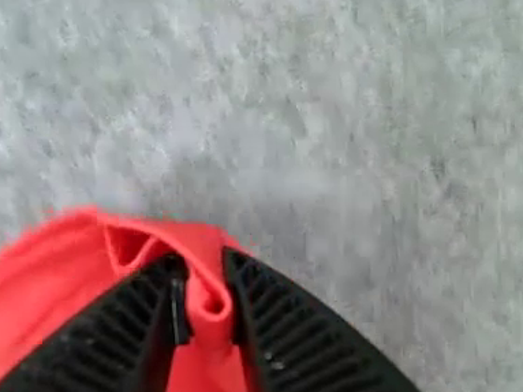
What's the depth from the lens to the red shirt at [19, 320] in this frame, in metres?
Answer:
Estimated at 0.145 m.
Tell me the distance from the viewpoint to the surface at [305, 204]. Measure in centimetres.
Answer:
That's 18.9 cm.
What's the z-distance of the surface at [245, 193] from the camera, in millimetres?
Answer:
It's about 184 mm away.
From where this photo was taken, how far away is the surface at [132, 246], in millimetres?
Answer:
Its depth is about 144 mm.
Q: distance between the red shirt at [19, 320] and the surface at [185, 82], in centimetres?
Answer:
It's about 7.8 cm.
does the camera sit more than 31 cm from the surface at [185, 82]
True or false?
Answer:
false
